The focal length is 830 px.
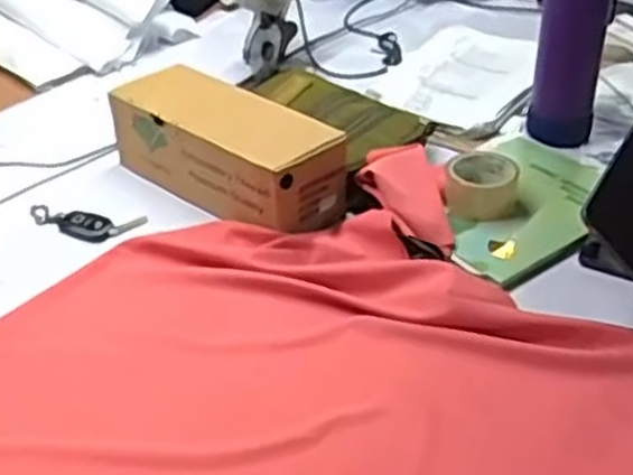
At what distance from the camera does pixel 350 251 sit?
100.3 cm

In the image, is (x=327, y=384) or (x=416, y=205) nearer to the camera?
(x=327, y=384)

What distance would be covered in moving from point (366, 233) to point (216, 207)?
0.208 meters

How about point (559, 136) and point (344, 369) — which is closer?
point (344, 369)

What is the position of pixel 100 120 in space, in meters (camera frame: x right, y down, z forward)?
(-0.353, -0.191, 1.359)

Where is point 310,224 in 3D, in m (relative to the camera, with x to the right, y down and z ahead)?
(-0.007, -0.016, 1.044)

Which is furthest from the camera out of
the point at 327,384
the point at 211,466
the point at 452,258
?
the point at 452,258

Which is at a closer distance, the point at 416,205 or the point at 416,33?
the point at 416,205

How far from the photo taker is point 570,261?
985 mm

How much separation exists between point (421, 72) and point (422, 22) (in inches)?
12.65

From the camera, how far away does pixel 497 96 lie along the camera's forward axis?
1.333 metres

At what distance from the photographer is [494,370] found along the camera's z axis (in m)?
0.840

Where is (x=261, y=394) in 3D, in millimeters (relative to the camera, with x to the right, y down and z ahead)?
(-55, 158, 834)

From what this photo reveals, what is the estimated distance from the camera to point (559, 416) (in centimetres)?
79.2

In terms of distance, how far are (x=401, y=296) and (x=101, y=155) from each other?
53.4cm

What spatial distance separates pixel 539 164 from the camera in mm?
1149

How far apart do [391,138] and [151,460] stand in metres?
0.599

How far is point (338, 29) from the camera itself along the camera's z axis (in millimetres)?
1594

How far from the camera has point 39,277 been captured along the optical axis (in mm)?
1017

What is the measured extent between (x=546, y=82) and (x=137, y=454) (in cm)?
77.8

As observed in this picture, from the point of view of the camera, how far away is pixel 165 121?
3.579 feet

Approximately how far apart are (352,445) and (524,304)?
296 mm

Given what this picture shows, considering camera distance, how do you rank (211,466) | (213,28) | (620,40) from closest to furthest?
(211,466), (620,40), (213,28)
